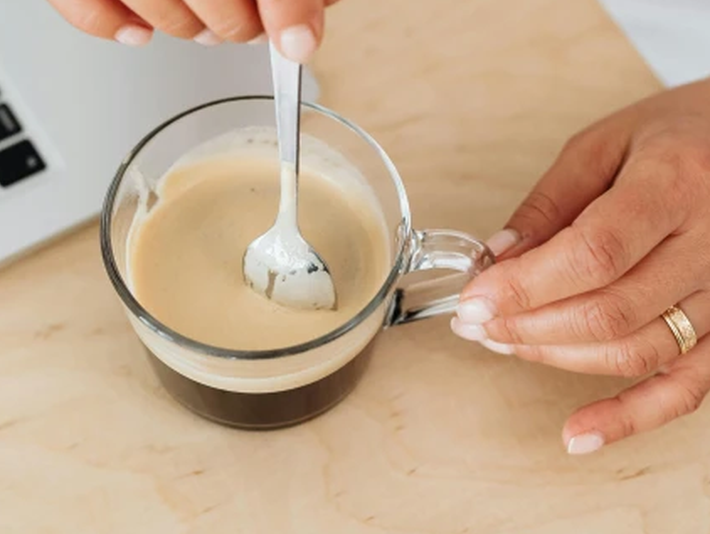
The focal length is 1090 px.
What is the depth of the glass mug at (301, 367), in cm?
49.5
